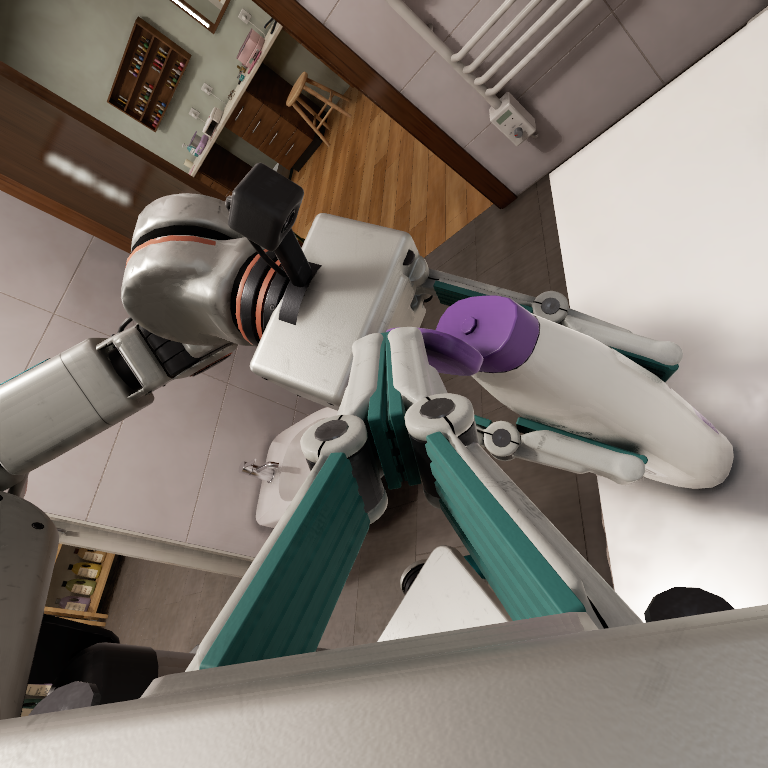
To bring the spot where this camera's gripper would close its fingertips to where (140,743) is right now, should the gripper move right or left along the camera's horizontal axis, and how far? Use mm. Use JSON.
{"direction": "left", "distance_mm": 27}

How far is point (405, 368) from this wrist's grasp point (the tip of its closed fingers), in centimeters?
2.4

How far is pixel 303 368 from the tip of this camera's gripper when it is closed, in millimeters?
98

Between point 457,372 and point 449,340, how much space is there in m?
0.02

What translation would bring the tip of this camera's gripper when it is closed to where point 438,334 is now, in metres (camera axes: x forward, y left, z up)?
(0.005, -0.016, 0.016)

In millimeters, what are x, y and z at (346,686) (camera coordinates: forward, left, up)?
(50, 4, -30)

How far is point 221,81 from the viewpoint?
4.63 m

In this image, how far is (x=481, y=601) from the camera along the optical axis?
71.3 cm

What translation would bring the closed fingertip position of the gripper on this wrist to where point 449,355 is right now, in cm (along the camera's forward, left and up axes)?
(0.3, -1.9, 0.9)

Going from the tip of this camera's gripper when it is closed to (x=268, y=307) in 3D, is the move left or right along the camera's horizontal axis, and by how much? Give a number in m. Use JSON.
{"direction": "left", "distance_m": 0.066}

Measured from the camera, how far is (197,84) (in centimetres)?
466.9

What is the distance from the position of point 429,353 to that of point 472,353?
0.01 metres

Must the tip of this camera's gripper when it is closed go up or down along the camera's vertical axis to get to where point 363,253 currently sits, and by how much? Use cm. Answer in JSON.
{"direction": "up", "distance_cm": 6.7}

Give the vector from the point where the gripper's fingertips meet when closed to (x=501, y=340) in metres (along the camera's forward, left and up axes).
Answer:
(0.017, -0.040, 0.015)

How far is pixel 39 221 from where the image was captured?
170.5cm

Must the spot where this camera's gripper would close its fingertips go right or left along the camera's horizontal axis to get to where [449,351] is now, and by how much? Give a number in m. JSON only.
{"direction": "right", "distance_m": 0.019}

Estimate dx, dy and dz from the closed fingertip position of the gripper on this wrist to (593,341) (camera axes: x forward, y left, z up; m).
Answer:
(0.036, -0.083, 0.016)

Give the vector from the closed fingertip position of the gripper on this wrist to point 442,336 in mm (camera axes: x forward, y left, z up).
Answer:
(4, -17, 15)

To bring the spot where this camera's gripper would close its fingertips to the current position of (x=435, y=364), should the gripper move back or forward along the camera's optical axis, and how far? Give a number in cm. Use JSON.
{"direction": "forward", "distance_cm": 2.4}

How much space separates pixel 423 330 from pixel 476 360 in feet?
0.07
